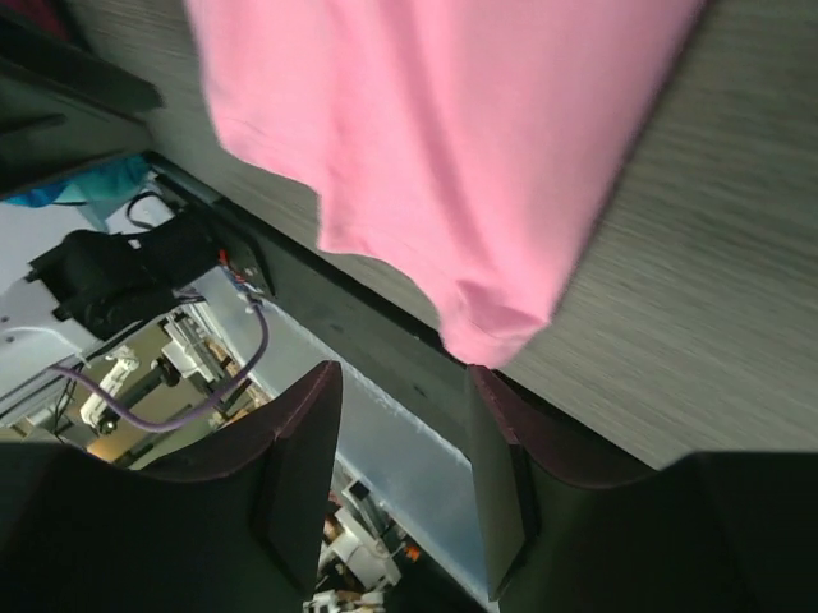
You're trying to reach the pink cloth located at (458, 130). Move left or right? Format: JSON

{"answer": "right"}

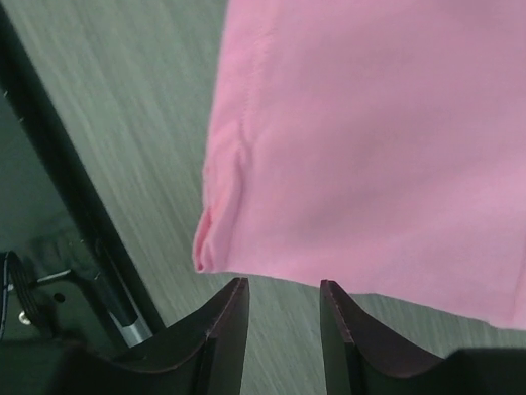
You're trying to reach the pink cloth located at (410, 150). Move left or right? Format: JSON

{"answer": "right"}

